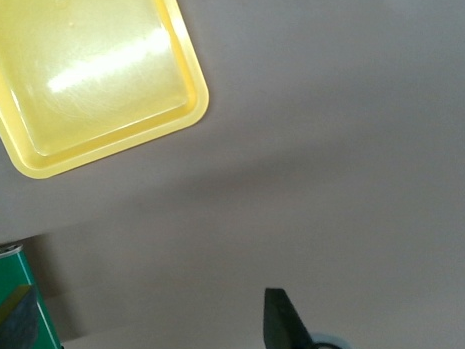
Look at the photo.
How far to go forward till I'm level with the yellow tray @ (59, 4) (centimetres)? Roughly 34.4 cm.
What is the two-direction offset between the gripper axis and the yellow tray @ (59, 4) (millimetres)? Shift 137 mm left and 211 mm up.
